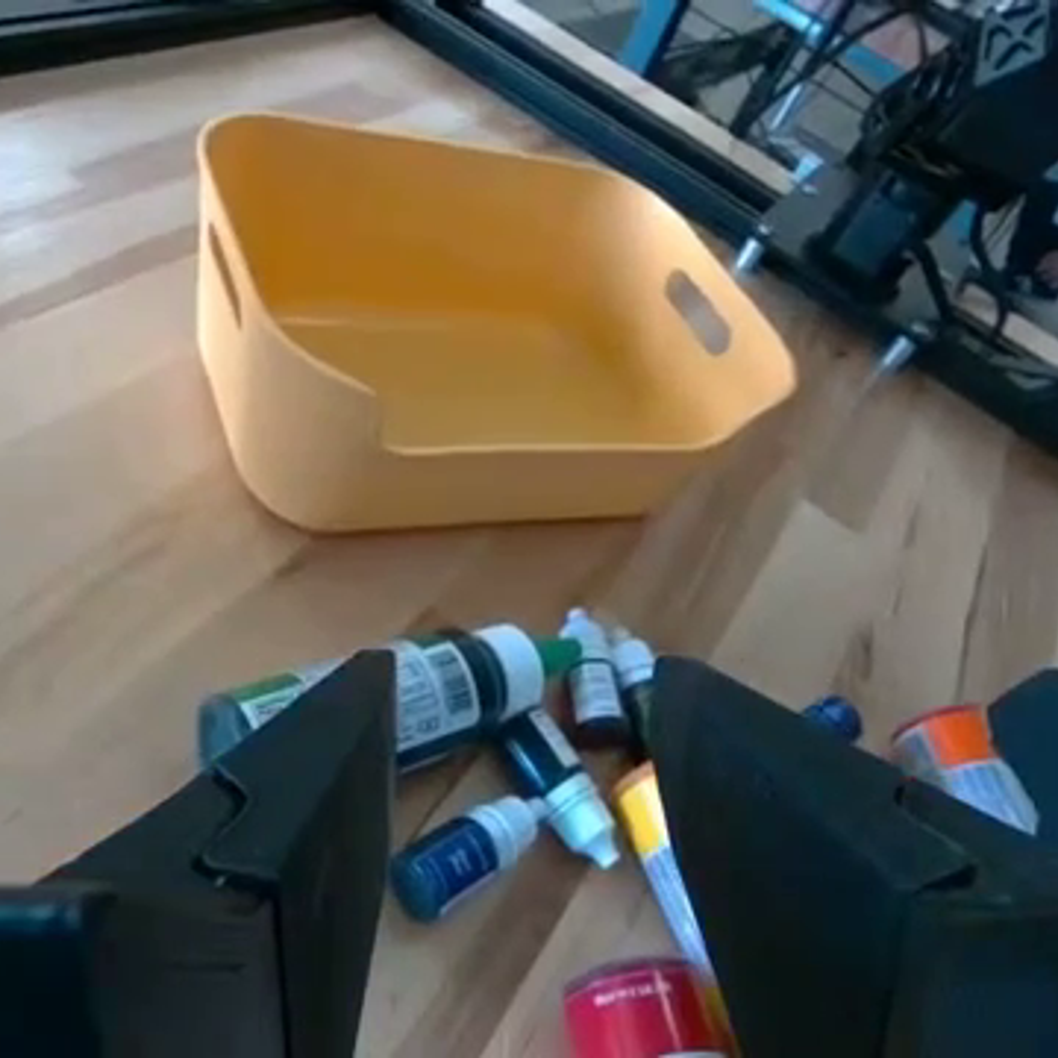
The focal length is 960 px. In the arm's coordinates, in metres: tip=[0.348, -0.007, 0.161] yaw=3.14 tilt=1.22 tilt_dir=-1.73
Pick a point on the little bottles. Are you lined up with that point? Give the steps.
Little bottles: at (545, 759)
Where the gripper would land if lowered vertically: below the image
Error right in the image ≈ 0.073 m
Error up in the image ≈ 0.094 m
Image right, in the arm's axes = (cos(yaw), sin(yaw)) = (cos(3.14), sin(3.14)) = (-1.000, 0.002)
Image up, in the arm's axes = (-sin(yaw), cos(yaw)) = (-0.002, -1.000)
Move = error right × image right + error up × image up = 0.073 × (-1.000, 0.002) + 0.094 × (-0.002, -1.000) = (-0.073, -0.094) m
Target = tip + move = (0.348, -0.007) + (-0.073, -0.094) = (0.275, -0.101) m
Length of the move = √((-0.073)² + (-0.094)²) = 0.119 m
Lined up (within 0.02 m)? 0.119 ≥ 0.02, so no
